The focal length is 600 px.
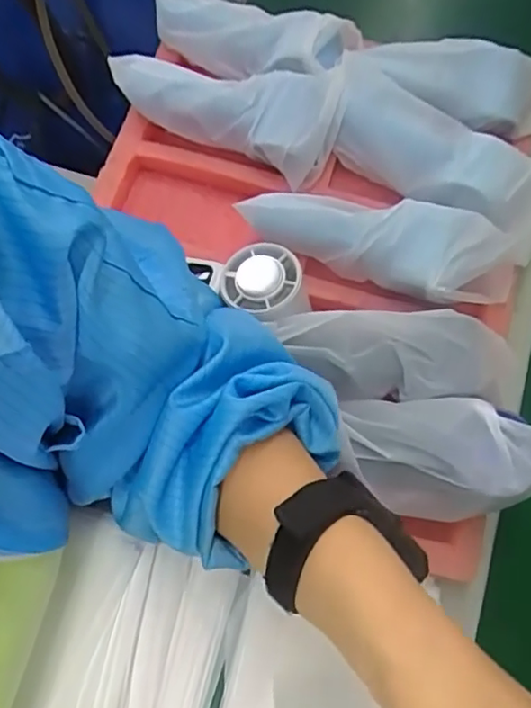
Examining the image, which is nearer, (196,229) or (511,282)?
(511,282)

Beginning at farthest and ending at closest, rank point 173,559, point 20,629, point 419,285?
point 419,285, point 173,559, point 20,629

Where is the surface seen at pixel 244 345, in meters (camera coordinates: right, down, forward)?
(-0.012, -0.004, 0.335)

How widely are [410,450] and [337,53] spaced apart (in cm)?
33.5

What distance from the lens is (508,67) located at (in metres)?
0.499

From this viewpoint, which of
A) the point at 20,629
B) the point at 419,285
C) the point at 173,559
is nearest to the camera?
the point at 20,629

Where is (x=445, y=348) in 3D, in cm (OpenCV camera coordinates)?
(11.5, -0.3, 38.0)

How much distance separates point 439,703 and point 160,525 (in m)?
0.160

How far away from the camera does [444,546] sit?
0.379 metres

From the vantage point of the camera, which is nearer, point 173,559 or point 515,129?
point 173,559

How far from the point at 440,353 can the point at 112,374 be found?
212 mm

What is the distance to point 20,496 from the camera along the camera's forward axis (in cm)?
27.3

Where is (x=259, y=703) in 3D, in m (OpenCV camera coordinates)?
(-0.004, 0.216, 0.367)

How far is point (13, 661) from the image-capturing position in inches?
11.37

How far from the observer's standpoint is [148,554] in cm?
37.3

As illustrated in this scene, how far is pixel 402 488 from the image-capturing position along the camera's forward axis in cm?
37.1

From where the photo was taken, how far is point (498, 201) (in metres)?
0.445

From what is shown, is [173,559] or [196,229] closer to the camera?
[173,559]

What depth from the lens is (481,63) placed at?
0.485m

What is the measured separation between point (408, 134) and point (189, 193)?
18.0 centimetres

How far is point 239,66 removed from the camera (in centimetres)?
48.7

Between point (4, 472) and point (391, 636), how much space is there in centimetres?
17.4
